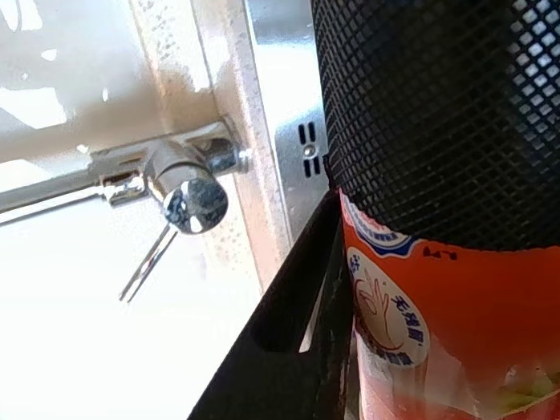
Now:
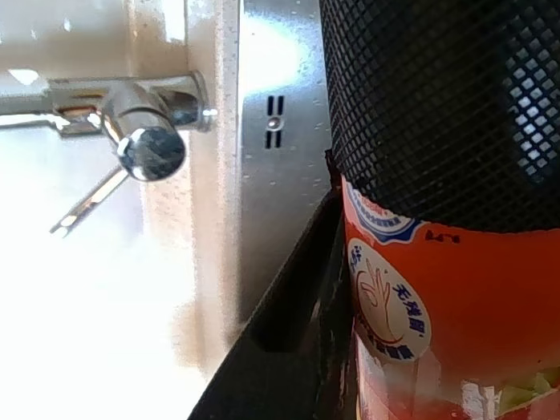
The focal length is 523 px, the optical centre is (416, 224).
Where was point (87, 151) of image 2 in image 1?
[137, 215]
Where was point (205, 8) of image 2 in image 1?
[223, 51]
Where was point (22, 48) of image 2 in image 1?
[64, 128]
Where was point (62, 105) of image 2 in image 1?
[107, 175]
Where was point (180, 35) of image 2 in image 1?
[205, 83]
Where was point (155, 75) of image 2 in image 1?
[189, 127]
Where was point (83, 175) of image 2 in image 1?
[144, 236]
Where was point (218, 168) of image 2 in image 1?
[264, 206]
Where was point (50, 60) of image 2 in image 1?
[92, 134]
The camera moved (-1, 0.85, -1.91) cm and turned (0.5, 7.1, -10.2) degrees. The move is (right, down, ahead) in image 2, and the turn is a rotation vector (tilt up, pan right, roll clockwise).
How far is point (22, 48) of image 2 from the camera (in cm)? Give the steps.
In image 1: (64, 128)
Lens distortion: small
Without the rotation = (64, 128) rotated by (-0.5, -7.1, 10.2) degrees = (-13, 51)
Shift in x = -13 - 22 = -35 px
Pixels from centre = -13 - 416 = -429 px
Depth = (focal length * move right - pixels from centre * move ahead) / shift = (523 * (-1) - (-429) * (-1.91)) / (-35) = (-523 - 819.39) / (-35) = -1342.39 / (-35) = 38.4 cm
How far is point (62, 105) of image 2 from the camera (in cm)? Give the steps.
In image 1: (107, 175)
Lens distortion: small
Without the rotation = (107, 175) rotated by (-0.5, -7.1, 10.2) degrees = (28, 111)
Shift in x = 28 - 62 = -34 px
Pixels from centre = 28 - 416 = -388 px
Depth = (focal length * move right - pixels from centre * move ahead) / shift = (523 * (-1) - (-388) * (-1.91)) / (-34) = (-523 - 741.08) / (-34) = -1264.08 / (-34) = 37.2 cm
